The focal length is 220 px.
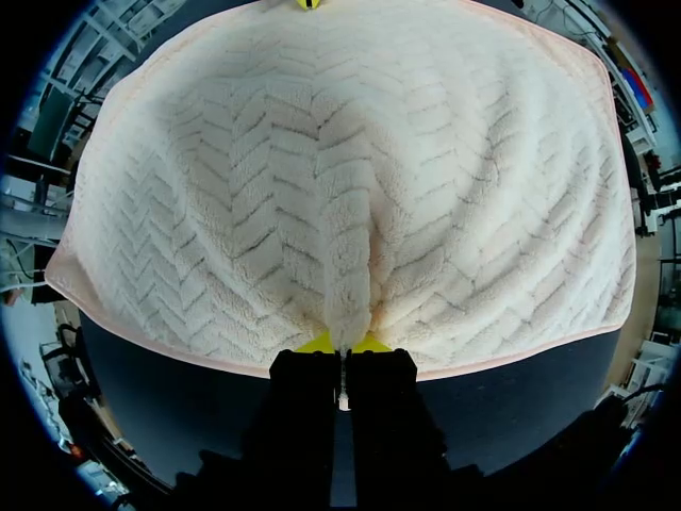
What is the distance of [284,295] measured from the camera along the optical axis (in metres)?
0.10

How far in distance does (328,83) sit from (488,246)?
0.411 ft

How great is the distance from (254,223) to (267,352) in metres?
0.07

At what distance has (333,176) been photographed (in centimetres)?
10.0

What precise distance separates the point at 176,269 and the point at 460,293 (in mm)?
162

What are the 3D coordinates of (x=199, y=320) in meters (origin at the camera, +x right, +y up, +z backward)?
(-0.087, -0.041, -0.109)

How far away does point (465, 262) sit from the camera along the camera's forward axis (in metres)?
0.10

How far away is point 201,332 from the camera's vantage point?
109 mm

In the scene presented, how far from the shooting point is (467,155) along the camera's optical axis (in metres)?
0.10

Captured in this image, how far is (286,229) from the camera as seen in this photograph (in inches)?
4.10

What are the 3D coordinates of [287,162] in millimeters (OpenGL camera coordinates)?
(-29, 46, -104)

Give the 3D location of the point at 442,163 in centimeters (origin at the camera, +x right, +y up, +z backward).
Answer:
(4.9, 4.6, -10.1)

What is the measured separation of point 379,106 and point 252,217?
89 mm

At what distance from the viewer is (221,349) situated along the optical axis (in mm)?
108

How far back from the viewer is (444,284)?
3.96 inches

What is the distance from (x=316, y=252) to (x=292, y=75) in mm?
111

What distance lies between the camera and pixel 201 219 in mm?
106

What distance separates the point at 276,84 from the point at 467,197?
0.13 metres
